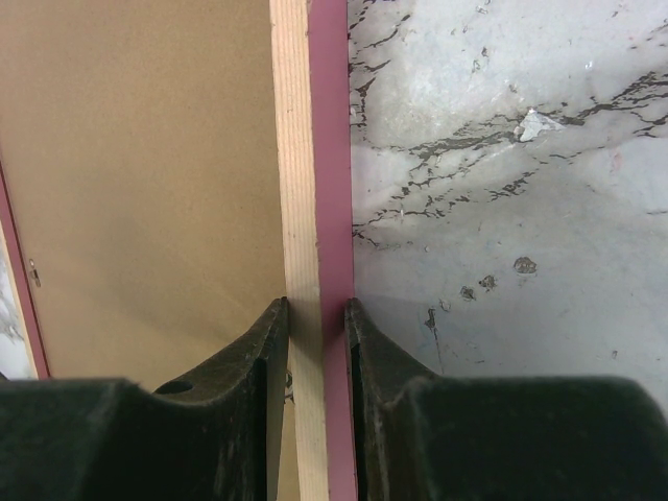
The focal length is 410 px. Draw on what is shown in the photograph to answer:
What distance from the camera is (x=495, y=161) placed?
4.44 inches

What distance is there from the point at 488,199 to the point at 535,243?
17 millimetres

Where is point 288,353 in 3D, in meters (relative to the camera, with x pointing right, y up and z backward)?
(-0.018, -0.036, -0.149)

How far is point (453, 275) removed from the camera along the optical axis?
0.417 feet

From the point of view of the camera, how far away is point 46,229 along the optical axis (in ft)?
0.970

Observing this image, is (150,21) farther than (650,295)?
Yes

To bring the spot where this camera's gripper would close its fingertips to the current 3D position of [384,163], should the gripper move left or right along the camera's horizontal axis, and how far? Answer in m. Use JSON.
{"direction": "right", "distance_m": 0.021}

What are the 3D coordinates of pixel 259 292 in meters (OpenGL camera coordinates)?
(-0.032, -0.016, -0.169)

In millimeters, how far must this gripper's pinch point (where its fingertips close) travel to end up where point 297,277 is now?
17

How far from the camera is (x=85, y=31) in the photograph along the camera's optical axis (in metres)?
0.213

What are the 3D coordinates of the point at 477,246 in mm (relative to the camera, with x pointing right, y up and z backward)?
(41, 2, -121)

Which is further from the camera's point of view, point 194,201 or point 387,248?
point 194,201

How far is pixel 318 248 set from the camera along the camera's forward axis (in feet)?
0.434

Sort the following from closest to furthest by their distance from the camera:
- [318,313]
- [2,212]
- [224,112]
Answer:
1. [318,313]
2. [224,112]
3. [2,212]

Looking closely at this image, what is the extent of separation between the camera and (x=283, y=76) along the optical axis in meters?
0.126

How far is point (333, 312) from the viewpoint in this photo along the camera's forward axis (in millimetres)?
140

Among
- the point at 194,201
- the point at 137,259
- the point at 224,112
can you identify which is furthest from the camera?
the point at 137,259

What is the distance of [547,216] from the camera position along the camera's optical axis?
10.8 cm

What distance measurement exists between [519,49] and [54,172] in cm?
28.5

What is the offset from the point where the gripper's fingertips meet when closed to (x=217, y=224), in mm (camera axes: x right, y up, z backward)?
(-46, 32, -27)

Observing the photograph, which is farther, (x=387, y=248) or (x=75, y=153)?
(x=75, y=153)

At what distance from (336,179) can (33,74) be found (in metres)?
0.245

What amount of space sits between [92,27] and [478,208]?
8.49 inches

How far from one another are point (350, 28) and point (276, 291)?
0.320ft

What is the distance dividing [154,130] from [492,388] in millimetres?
197

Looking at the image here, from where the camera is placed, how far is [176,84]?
0.571 feet

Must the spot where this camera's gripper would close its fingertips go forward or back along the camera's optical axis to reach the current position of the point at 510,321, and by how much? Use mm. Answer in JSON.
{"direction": "back", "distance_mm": 29}
